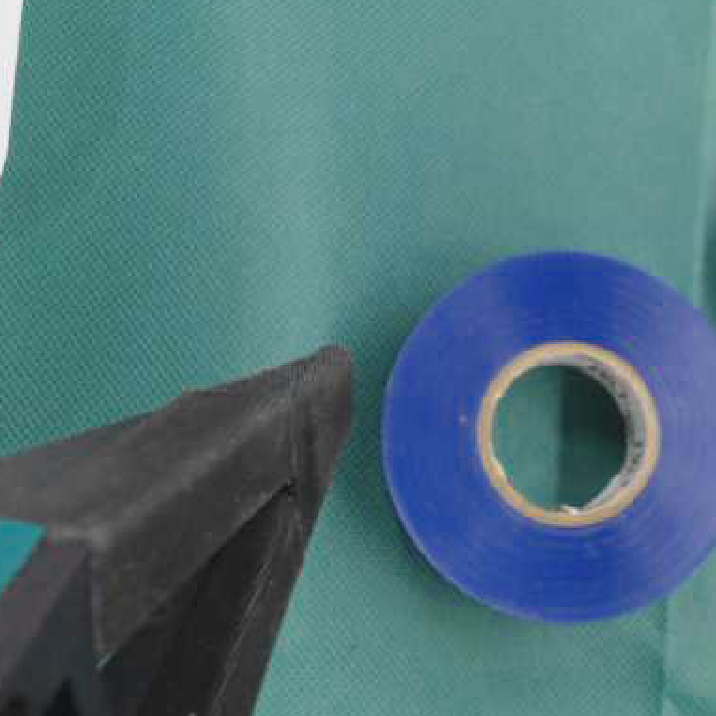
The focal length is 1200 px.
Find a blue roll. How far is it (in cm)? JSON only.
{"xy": [600, 560], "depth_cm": 22.5}
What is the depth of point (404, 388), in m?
0.224
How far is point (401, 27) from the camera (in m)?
0.257
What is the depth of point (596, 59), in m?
0.264
